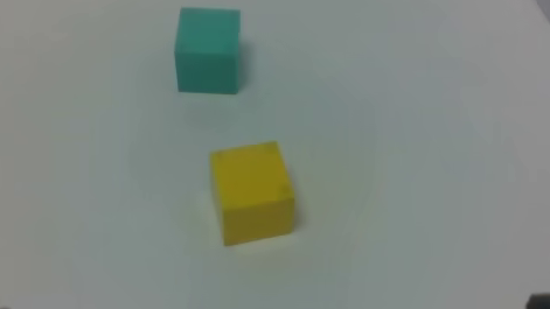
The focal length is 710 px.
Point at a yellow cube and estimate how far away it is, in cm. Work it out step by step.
Location: (252, 192)
Edge pixels: (246, 146), (262, 238)
Span in pixels = √((262 − 246)² + (238 − 146)²) = 93 px
Physical span ≈ 5.5 cm
Depth = focal length × physical span / span in pixels = 710 × 5.5 / 93 = 42.0 cm
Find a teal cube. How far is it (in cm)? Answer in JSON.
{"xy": [208, 49], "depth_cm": 47.1}
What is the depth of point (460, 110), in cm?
49.2
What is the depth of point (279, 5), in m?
0.56
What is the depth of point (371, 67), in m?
0.52
